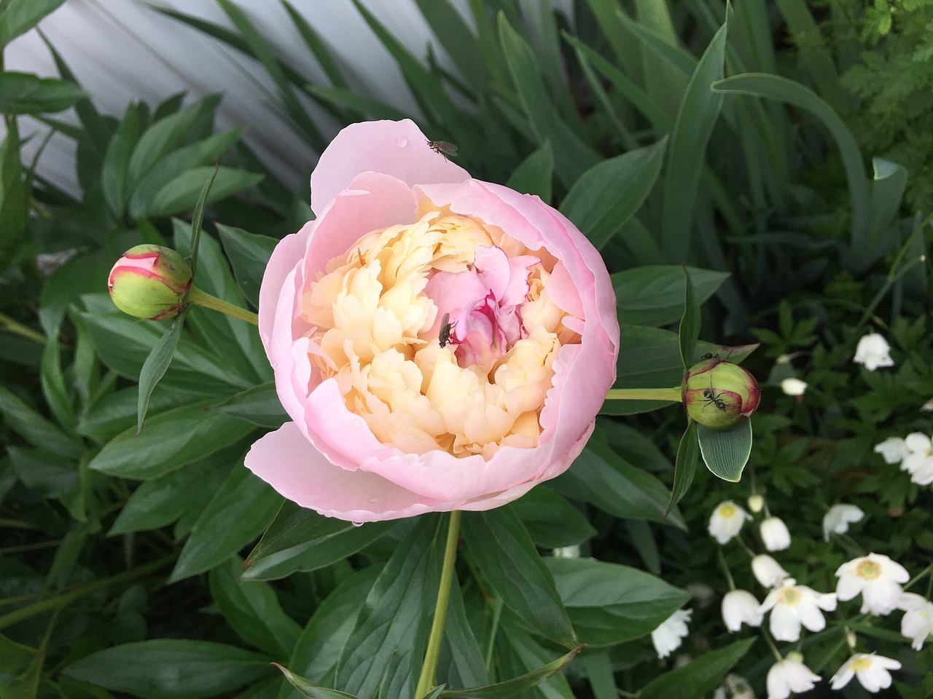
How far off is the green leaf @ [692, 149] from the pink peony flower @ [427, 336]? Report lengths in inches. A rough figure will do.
8 inches.
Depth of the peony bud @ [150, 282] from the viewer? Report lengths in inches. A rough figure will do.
11 inches.
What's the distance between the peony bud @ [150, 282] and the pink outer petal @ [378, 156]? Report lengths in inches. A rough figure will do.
3 inches.
